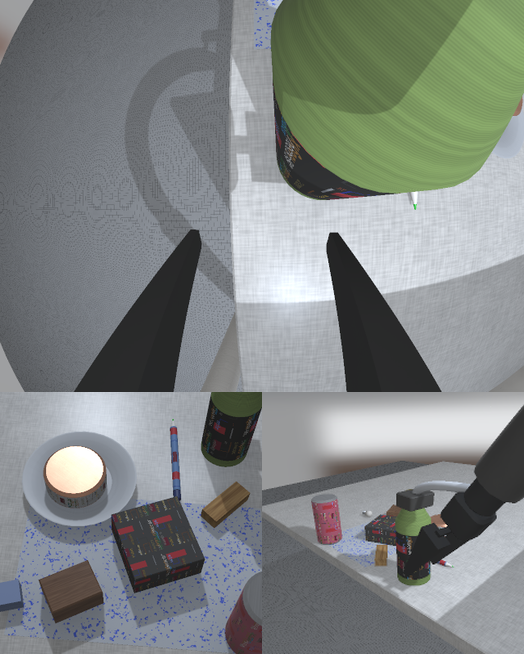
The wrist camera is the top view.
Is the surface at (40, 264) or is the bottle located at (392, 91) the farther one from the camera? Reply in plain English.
Between the surface at (40, 264) and the bottle located at (392, 91), the one lying at greater depth is the surface at (40, 264).
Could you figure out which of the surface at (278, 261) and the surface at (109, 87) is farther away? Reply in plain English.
Of the surface at (278, 261) and the surface at (109, 87), the one with the larger depth is the surface at (109, 87).
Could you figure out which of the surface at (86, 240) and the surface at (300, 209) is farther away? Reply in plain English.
Ranking the surface at (86, 240) and the surface at (300, 209) by depth, the farther comes out as the surface at (86, 240).
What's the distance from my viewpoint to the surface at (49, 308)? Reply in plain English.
The depth of the surface at (49, 308) is 117.2 cm.
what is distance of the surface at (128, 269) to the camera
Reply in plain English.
From where the picture was taken, the surface at (128, 269) is about 111.8 cm away.
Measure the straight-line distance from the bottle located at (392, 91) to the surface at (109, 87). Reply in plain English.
Between the bottle located at (392, 91) and the surface at (109, 87), the distance is 170.8 cm.
